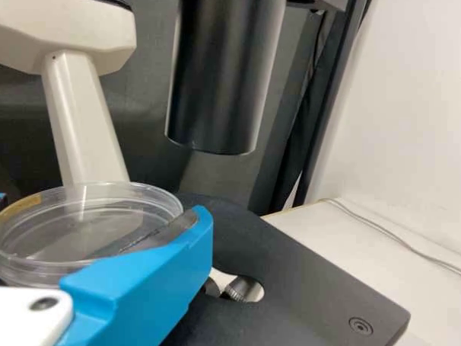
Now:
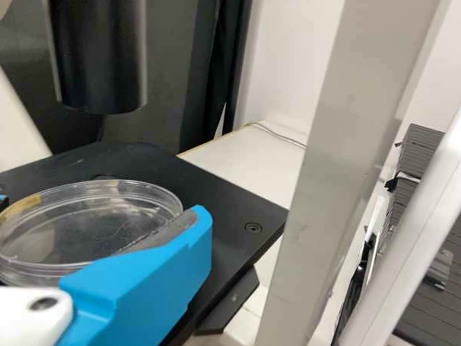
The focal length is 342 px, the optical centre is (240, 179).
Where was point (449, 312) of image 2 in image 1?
out of view
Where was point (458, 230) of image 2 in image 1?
out of view
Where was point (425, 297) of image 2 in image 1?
out of view
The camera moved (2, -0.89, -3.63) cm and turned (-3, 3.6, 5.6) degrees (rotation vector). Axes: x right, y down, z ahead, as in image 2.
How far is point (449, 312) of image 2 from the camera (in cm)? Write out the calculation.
In image 1: out of view, so can't triangulate
Depth: about 24.0 cm
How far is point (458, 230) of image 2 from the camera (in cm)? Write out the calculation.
In image 1: out of view, so can't triangulate
Depth: about 33.5 cm
